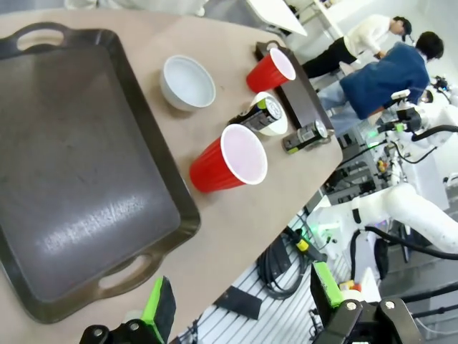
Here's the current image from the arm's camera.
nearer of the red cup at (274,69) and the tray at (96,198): tray
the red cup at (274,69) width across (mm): 80
